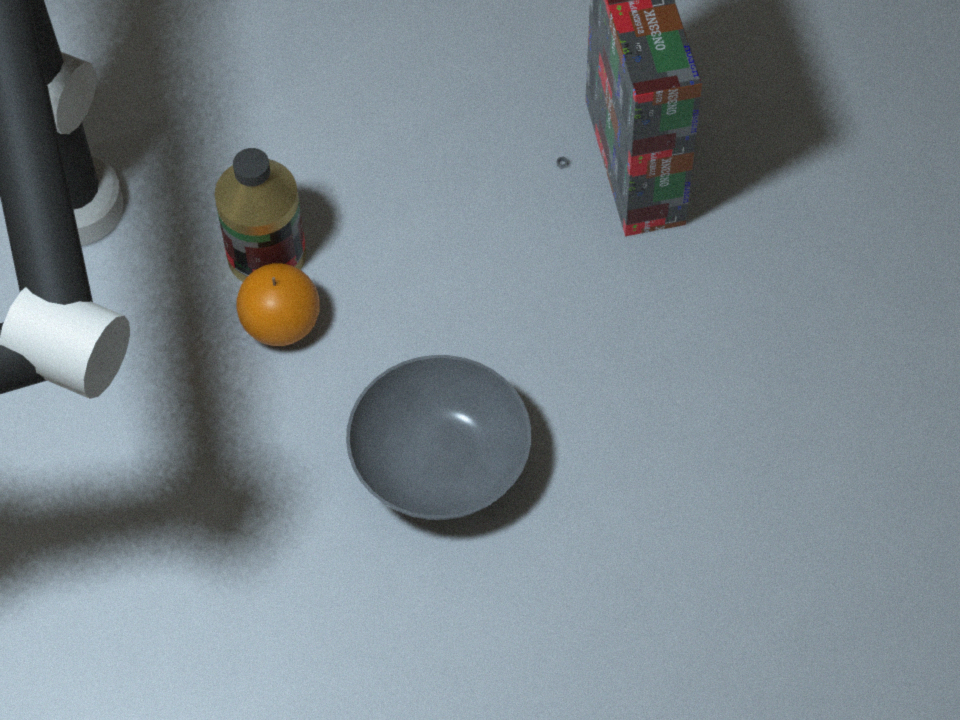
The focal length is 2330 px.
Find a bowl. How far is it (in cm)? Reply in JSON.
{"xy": [438, 437], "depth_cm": 194.8}
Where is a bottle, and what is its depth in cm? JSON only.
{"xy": [259, 214], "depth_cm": 193.9}
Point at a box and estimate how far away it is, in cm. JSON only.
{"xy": [643, 108], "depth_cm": 188.6}
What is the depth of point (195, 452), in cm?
194.9
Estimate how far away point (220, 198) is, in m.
1.951
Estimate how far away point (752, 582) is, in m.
1.883
